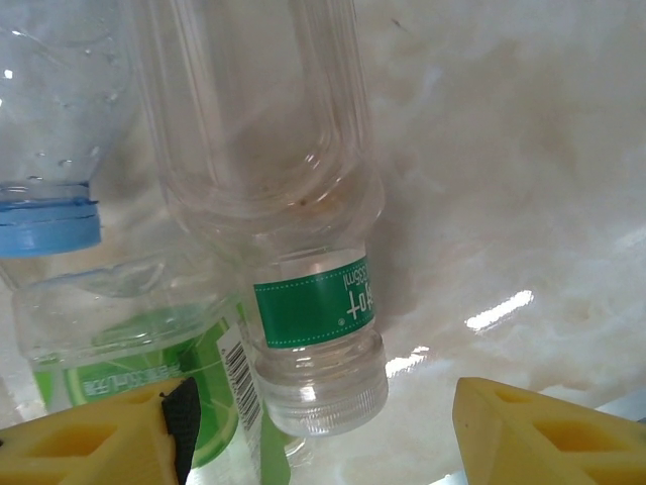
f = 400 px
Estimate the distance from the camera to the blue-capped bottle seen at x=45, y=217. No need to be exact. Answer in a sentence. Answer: The camera sees the blue-capped bottle seen at x=45, y=217 at a depth of 5 in.
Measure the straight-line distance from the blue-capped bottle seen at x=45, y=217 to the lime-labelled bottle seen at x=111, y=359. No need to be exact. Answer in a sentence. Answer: The distance from the blue-capped bottle seen at x=45, y=217 to the lime-labelled bottle seen at x=111, y=359 is 2 in.
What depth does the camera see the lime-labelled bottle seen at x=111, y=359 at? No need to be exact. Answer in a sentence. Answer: From the lens, the lime-labelled bottle seen at x=111, y=359 is about 4 in away.
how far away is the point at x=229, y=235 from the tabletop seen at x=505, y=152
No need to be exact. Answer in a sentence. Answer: A string stretched from the tabletop seen at x=505, y=152 to the point at x=229, y=235 would measure 4 in.
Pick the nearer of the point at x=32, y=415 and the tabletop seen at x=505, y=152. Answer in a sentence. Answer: Of the point at x=32, y=415 and the tabletop seen at x=505, y=152, the shallower in depth is the tabletop seen at x=505, y=152.
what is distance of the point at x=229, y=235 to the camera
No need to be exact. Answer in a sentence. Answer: The z-distance from the camera to the point at x=229, y=235 is 6 in.
